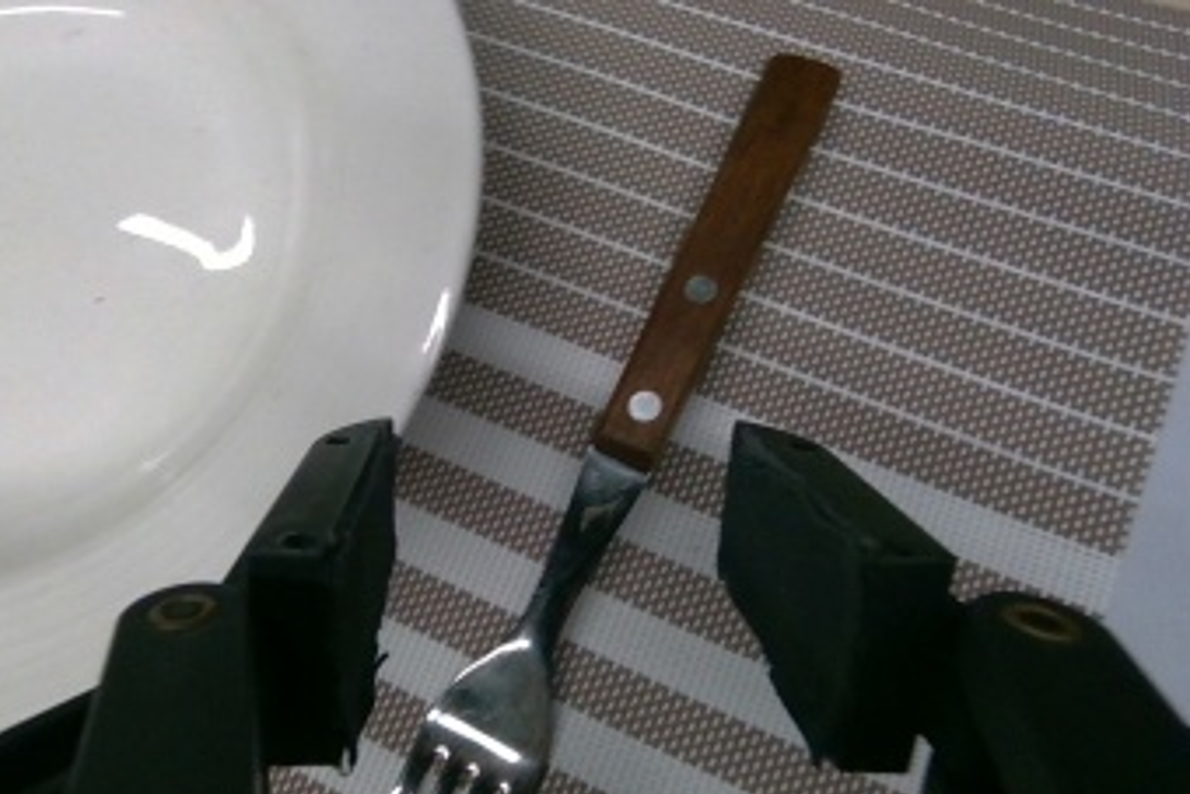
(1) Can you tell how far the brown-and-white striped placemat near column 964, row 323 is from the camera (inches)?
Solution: 6.2
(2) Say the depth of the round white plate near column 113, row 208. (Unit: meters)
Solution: 0.175
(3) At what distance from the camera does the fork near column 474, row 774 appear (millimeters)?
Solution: 146
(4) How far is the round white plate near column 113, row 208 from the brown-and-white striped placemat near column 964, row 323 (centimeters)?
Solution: 18.9
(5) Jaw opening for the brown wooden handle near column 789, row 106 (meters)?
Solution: 0.014
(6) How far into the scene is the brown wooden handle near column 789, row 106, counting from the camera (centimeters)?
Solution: 16.2
